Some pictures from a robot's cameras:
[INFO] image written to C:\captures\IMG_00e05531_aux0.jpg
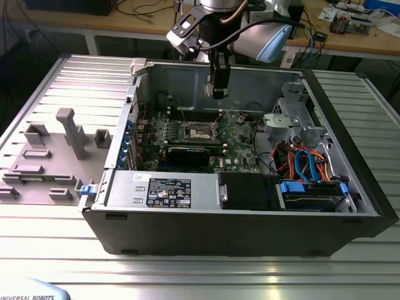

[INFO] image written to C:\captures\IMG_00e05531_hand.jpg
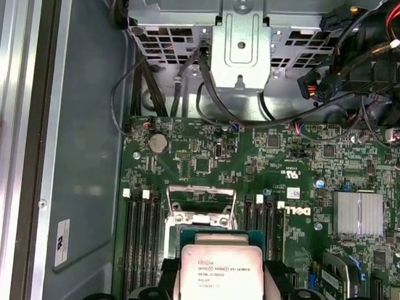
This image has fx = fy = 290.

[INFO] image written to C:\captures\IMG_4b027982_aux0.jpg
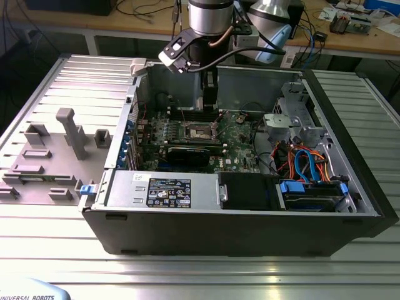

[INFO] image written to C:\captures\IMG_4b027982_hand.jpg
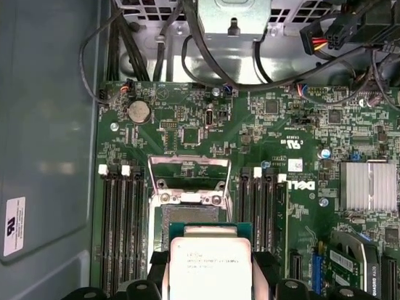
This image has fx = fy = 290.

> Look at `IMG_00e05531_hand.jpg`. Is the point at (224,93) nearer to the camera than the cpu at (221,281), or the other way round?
The cpu at (221,281)
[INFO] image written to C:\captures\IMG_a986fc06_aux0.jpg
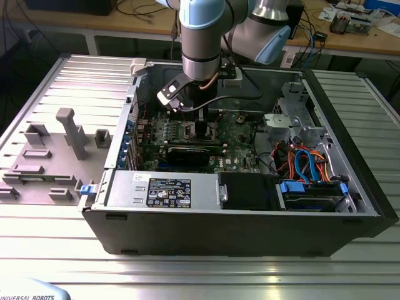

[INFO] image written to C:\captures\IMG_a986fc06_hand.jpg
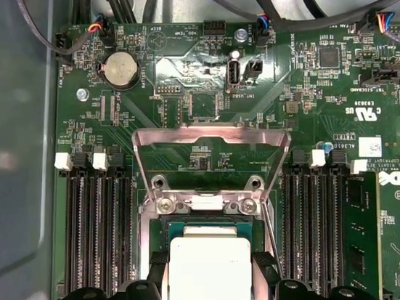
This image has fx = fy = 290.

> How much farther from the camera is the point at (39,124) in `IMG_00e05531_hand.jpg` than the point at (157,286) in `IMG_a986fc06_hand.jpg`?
2.1 in
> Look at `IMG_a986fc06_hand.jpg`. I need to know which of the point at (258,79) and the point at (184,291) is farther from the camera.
The point at (258,79)
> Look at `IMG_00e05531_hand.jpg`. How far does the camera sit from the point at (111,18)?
10.0 in
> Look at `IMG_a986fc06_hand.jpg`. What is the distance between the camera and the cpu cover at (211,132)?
6.7 in
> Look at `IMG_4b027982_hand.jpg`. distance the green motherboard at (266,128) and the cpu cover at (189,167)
3.1 in
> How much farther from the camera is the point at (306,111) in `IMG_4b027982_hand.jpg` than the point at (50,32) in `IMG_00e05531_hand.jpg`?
3.7 in
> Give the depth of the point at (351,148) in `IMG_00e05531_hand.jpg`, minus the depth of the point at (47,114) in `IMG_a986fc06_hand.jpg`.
5.5 in
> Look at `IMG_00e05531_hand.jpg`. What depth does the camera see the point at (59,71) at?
6.7 in
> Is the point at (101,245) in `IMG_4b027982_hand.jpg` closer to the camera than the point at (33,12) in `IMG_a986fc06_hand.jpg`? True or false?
False
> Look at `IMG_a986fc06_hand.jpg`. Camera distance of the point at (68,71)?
6.7 in
